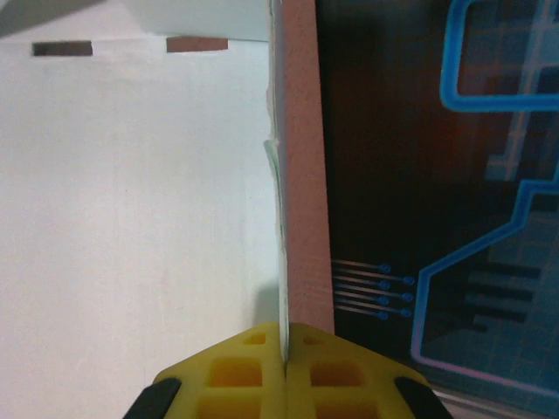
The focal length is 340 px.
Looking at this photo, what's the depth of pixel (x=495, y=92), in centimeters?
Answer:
Approximately 39.0 cm.
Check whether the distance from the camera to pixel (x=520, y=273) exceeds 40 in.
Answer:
No.
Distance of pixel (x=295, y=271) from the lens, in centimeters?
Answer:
Approximately 42.4 cm.
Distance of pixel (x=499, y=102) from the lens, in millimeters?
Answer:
Approximately 394 mm.
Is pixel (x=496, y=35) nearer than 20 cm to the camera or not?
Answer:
No.
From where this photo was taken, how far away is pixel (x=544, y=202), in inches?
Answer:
Approximately 16.8 in.
